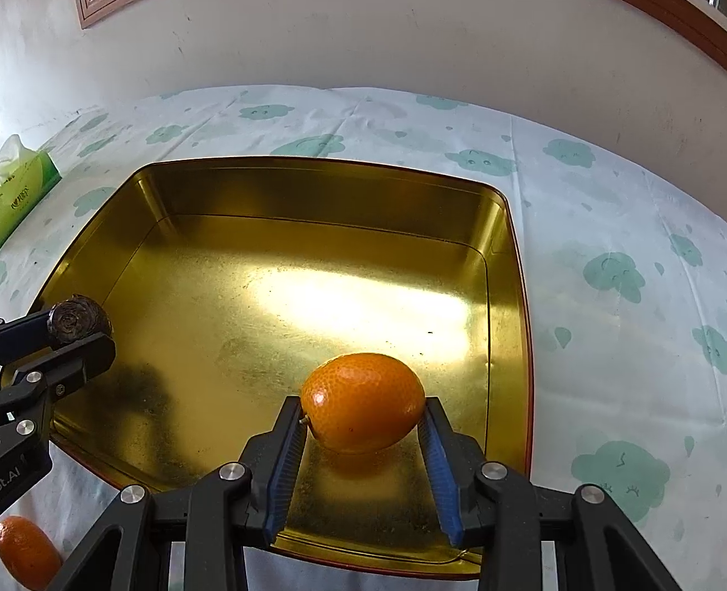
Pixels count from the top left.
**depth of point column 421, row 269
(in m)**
0.195

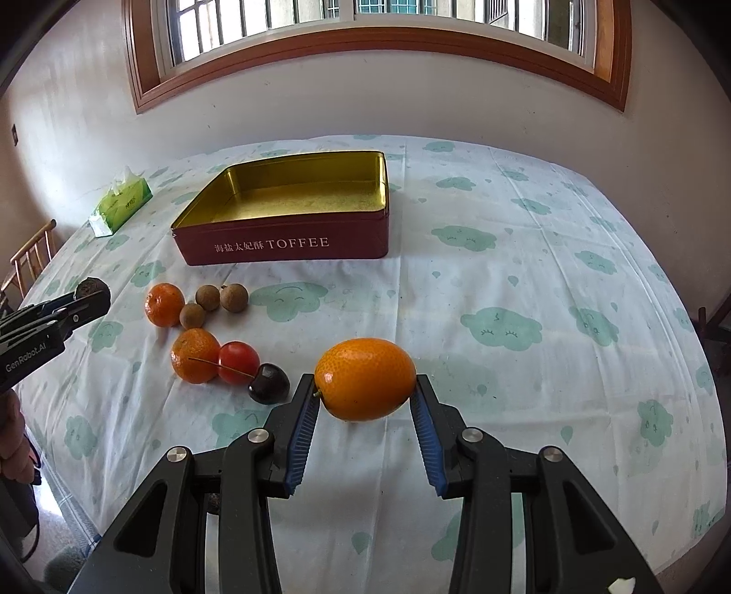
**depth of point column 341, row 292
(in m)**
0.239

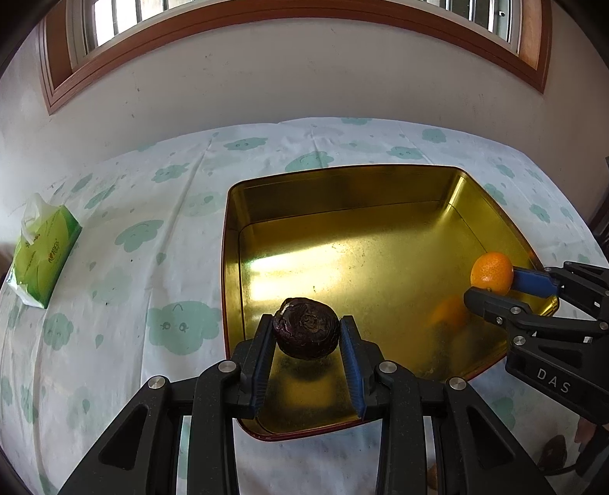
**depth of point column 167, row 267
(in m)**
0.189

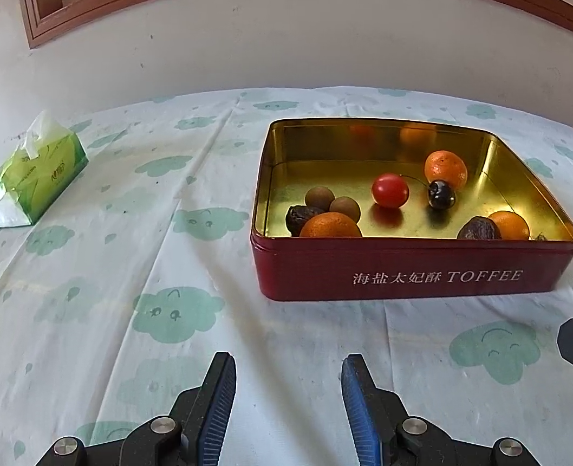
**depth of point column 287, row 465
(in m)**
0.131

